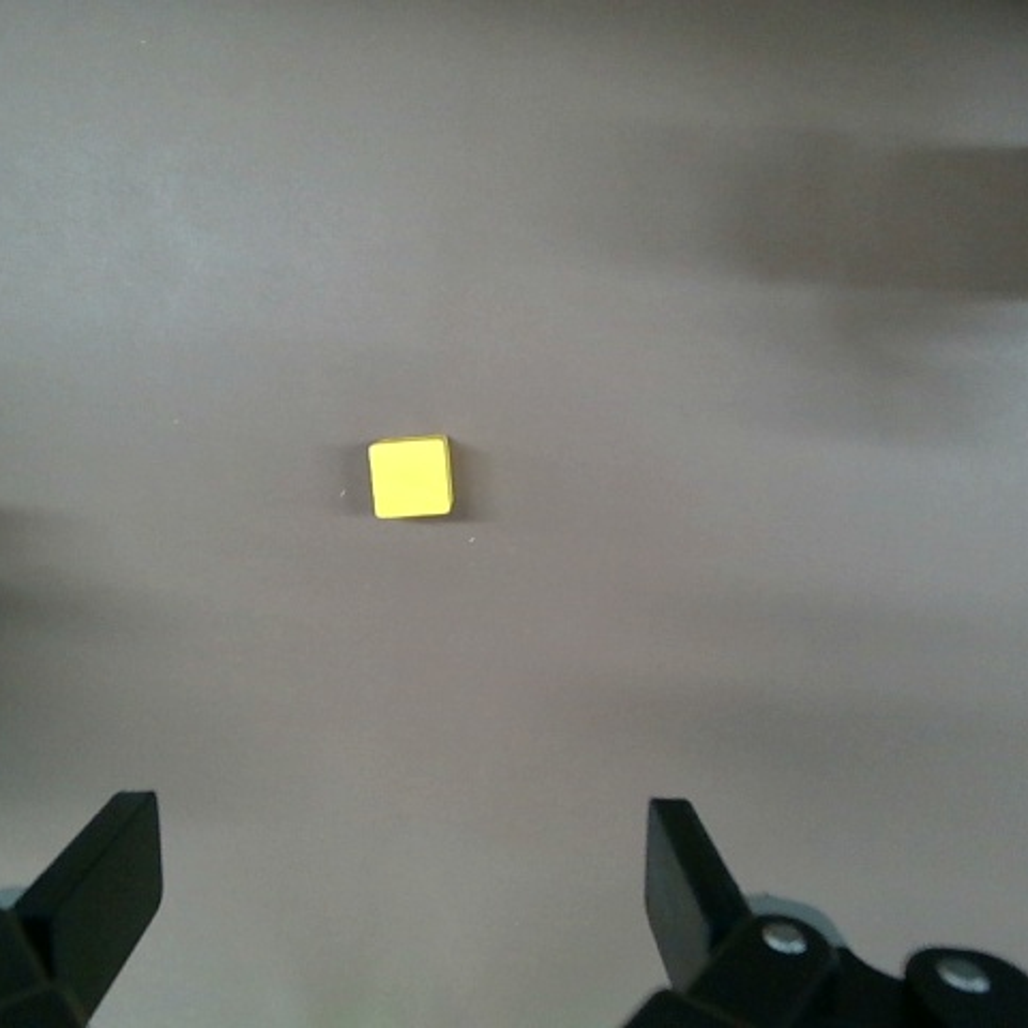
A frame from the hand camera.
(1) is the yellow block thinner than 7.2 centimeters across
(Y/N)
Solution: Y
